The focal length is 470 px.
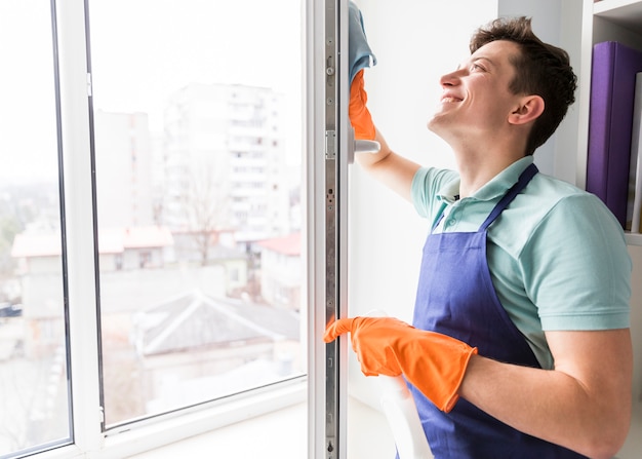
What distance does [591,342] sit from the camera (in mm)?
710

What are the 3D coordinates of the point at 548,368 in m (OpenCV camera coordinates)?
(0.41, 0.25, 0.84)

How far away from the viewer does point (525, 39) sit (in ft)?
3.09

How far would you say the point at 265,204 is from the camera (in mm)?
1593

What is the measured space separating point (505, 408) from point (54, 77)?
4.07ft

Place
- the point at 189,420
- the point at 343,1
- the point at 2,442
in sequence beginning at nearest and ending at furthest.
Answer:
the point at 343,1, the point at 2,442, the point at 189,420

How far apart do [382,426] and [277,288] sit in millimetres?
571

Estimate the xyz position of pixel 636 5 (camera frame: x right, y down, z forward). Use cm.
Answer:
(55, -39, 81)

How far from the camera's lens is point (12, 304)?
1172mm

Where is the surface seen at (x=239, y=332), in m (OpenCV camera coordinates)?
(-0.28, 0.35, 1.58)

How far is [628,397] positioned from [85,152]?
126 centimetres

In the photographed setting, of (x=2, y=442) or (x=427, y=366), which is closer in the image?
(x=427, y=366)

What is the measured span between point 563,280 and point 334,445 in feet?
1.52

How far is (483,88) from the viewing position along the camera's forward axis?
0.93m

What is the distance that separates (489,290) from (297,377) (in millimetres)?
1054

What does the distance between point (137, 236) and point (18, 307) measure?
0.34 meters

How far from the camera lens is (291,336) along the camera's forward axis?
1.71 m

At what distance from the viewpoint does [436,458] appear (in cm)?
92

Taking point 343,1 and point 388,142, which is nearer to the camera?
point 343,1

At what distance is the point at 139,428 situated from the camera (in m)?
1.37

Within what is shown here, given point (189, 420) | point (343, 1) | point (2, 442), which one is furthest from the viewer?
point (189, 420)

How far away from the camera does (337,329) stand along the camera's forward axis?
0.77 m

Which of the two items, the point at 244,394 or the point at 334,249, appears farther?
the point at 244,394
